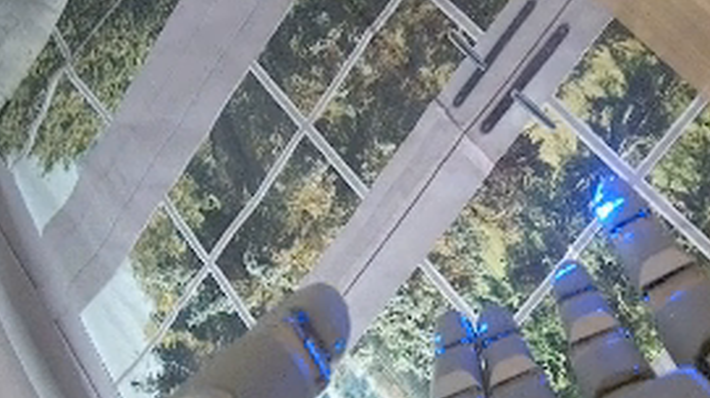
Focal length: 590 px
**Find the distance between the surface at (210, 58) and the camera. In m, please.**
about 0.823 m

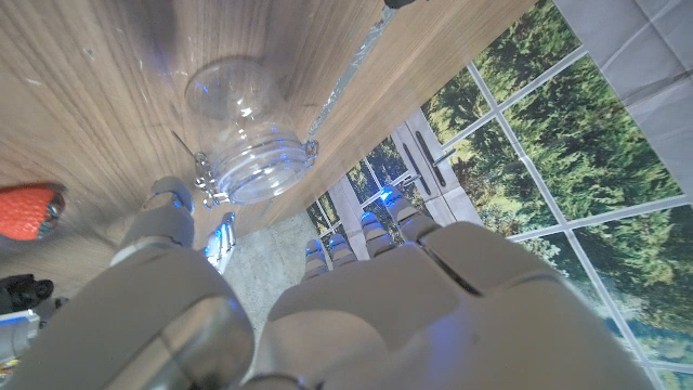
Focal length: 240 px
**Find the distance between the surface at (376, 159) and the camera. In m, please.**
about 0.645 m

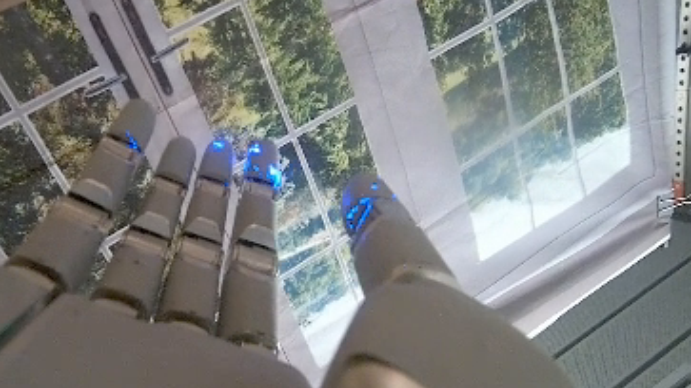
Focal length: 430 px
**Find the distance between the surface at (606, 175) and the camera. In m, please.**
about 1.032 m

